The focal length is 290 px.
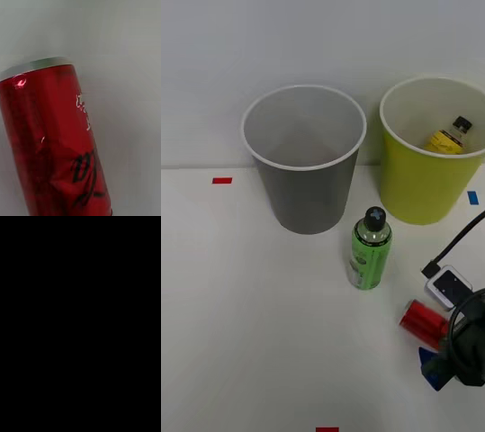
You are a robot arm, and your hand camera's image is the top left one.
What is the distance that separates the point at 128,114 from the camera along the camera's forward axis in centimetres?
22.6

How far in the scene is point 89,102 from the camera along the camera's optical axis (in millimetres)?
219

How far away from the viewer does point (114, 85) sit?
0.224m

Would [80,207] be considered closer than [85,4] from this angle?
Yes

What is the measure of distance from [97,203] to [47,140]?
48 millimetres

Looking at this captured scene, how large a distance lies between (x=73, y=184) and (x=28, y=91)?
0.191 feet

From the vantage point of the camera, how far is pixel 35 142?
160 millimetres

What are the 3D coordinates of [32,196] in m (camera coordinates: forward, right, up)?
(0.167, -0.028, -0.052)

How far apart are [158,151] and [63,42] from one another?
0.114 meters

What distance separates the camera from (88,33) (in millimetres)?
221

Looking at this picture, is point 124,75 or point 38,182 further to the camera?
point 124,75

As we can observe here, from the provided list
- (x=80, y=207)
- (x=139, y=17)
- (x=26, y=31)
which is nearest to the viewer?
(x=80, y=207)

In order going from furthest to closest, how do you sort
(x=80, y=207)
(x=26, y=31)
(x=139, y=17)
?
(x=139, y=17) → (x=26, y=31) → (x=80, y=207)

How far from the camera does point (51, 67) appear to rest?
0.162m

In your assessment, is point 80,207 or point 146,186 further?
point 146,186

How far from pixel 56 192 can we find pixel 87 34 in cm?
12.2

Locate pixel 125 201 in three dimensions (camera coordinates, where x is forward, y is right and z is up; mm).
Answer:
(223, 34, -72)

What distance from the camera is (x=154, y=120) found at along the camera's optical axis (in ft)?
0.759

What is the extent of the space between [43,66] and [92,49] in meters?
0.071

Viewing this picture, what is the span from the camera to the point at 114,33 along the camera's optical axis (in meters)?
0.226

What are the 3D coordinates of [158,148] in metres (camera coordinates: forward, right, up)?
(0.231, 0.062, -0.032)

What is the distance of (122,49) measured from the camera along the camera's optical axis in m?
0.227

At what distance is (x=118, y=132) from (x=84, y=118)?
58 millimetres
